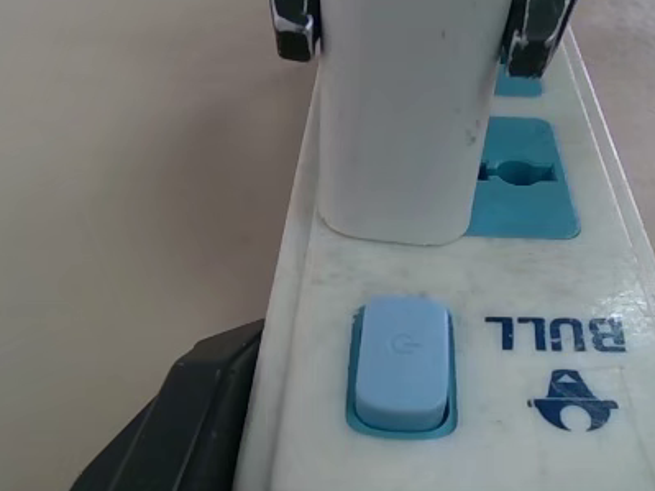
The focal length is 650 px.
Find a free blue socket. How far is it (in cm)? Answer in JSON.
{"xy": [403, 371], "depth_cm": 7.8}
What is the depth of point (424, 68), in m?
0.079
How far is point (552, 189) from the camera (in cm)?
10.7
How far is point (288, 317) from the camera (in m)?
0.088
